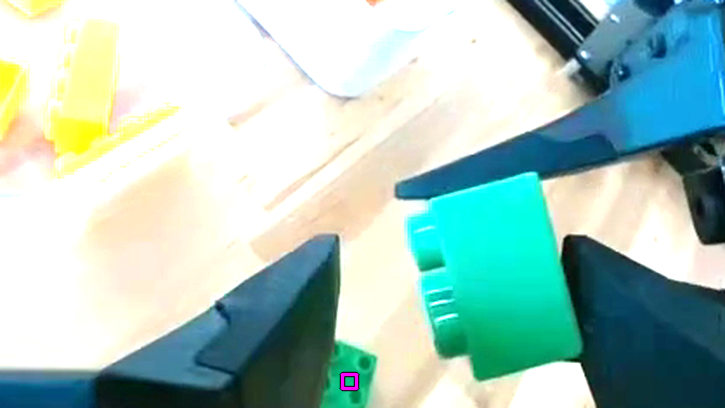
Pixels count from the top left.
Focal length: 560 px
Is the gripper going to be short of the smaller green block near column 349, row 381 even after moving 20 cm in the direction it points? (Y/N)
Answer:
N
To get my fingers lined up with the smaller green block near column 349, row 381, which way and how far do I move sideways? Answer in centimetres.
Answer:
left by 3.9
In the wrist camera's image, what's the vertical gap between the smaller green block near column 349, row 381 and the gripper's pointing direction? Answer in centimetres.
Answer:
down by 13.2
